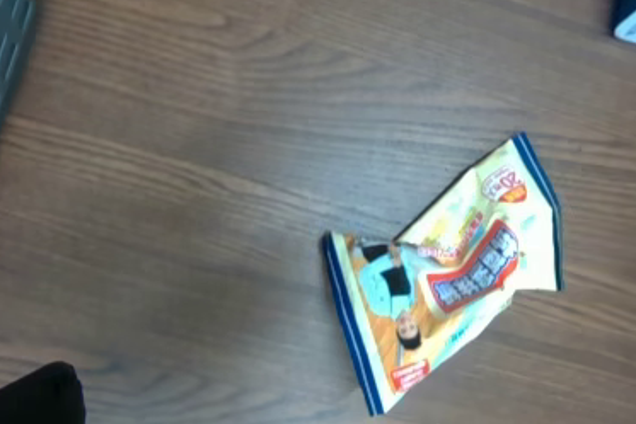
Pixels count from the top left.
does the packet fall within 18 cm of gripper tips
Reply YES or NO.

NO.

